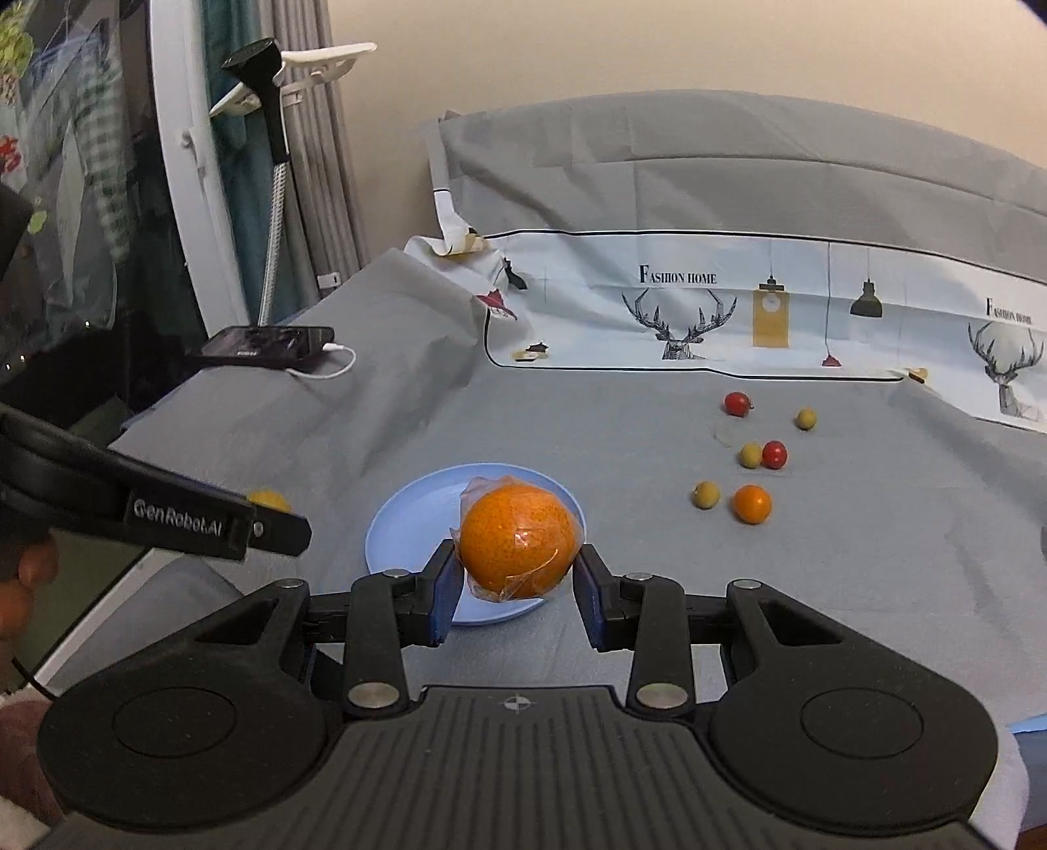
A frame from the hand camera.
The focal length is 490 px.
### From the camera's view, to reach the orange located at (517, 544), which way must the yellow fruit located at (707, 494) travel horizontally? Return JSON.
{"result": "left"}

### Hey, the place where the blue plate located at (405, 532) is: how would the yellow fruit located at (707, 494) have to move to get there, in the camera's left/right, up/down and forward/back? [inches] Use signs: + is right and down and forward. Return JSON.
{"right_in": -11.5, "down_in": 1.4, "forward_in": -0.1}

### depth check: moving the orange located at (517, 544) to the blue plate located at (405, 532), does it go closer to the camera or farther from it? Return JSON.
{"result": "farther"}

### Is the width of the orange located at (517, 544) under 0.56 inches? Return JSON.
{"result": false}

